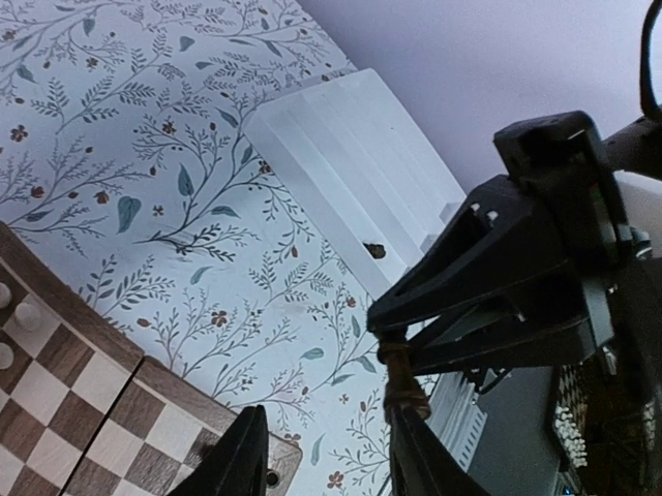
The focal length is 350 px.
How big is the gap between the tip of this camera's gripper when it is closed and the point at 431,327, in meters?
0.057

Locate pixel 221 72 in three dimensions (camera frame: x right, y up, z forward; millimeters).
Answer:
(-122, 195, 360)

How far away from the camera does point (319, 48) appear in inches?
19.57

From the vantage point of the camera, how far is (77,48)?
10.05 inches

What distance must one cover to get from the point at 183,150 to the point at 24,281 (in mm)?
184

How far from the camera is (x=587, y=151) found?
0.086 m

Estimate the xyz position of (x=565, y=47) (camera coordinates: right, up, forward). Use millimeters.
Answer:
(357, 295, 391)

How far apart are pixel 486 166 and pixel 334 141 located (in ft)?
1.024

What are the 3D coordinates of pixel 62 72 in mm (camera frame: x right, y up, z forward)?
(-251, 161, 241)

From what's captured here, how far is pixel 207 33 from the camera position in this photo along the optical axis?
36.7cm

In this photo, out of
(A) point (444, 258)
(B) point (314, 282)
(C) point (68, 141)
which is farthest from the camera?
(B) point (314, 282)

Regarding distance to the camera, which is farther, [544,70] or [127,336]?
[544,70]

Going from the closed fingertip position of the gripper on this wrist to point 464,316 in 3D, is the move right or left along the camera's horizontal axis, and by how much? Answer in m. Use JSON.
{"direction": "right", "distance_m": 0.050}

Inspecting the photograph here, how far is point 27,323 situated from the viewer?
159 millimetres

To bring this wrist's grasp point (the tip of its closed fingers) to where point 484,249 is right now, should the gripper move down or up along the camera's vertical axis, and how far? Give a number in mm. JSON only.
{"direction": "up", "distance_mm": 50}

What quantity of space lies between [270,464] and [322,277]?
0.604 ft

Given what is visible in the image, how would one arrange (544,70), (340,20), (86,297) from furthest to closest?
1. (340,20)
2. (544,70)
3. (86,297)

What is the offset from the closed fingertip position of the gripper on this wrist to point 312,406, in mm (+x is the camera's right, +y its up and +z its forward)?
(-14, -95, 199)

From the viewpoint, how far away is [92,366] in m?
0.180

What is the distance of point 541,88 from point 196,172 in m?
0.511

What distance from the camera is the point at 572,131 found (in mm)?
86

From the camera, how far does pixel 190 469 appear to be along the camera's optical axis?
19.2cm

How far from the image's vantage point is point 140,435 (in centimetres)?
18.1

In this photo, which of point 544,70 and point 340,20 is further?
point 340,20

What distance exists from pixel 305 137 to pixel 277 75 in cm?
10.0

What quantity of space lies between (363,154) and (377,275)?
17.9 centimetres

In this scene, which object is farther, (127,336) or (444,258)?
(127,336)
